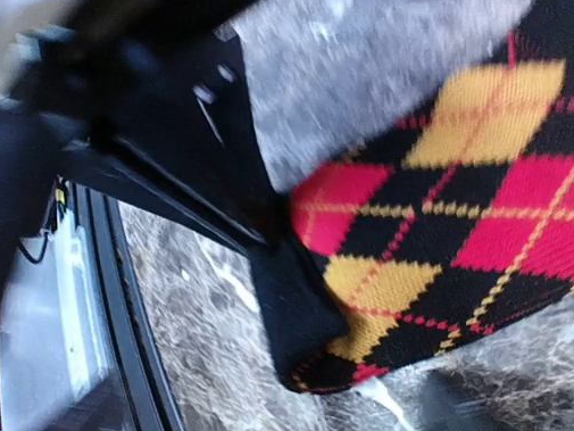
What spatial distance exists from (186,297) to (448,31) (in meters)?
0.17

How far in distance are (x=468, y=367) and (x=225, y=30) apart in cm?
12.9

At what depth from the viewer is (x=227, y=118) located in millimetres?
135

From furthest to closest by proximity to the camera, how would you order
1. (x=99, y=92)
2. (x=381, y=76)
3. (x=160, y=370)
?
(x=160, y=370) > (x=381, y=76) > (x=99, y=92)

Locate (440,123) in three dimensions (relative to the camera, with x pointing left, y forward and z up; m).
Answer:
(-0.048, 0.114, 0.028)

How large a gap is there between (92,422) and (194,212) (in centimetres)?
7.2

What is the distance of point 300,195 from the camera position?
0.472ft

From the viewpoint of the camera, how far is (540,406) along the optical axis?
77 millimetres

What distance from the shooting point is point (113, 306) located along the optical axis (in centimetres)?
24.3

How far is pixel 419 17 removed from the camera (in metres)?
0.13

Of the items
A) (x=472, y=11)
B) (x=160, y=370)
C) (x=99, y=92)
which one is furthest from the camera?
(x=160, y=370)

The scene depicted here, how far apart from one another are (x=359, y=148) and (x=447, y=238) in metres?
0.05

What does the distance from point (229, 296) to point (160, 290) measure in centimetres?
5.9

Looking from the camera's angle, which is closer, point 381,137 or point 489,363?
point 489,363

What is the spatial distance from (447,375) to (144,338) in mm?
167

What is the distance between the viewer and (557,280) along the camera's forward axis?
0.266ft

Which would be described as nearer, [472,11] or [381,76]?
[472,11]

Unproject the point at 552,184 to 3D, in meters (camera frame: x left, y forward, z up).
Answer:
(-0.070, 0.086, 0.007)

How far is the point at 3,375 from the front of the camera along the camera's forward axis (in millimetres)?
476

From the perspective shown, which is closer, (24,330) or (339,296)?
(339,296)

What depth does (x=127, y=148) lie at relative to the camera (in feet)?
0.34

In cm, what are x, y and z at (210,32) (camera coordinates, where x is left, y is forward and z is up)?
(2.3, 10.8, 5.5)

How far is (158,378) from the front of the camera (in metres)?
0.19
